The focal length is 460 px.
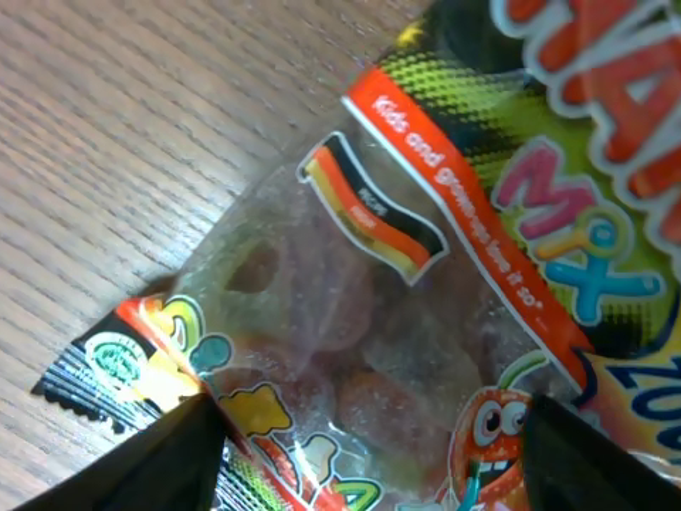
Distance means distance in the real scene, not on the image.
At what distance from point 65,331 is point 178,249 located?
3.4 cm

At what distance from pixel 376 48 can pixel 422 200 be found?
0.034 m

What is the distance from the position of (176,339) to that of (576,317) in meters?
0.075

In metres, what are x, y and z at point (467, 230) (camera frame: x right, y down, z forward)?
(0.021, -0.004, 0.075)

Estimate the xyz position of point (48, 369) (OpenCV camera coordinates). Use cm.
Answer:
(-6.8, 2.7, 11.1)

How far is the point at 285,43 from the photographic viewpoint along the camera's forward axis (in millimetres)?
90

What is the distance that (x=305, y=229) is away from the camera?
83 mm

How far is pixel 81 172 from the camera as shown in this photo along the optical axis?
100 mm

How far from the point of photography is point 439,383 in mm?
82

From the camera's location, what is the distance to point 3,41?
95mm

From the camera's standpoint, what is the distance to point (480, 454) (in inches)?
3.30

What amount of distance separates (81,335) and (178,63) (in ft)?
0.210

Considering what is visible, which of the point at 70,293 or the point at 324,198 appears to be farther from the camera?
the point at 70,293

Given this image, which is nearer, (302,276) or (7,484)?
(302,276)

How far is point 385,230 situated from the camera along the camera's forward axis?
0.079m

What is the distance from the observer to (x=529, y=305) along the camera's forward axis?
76mm

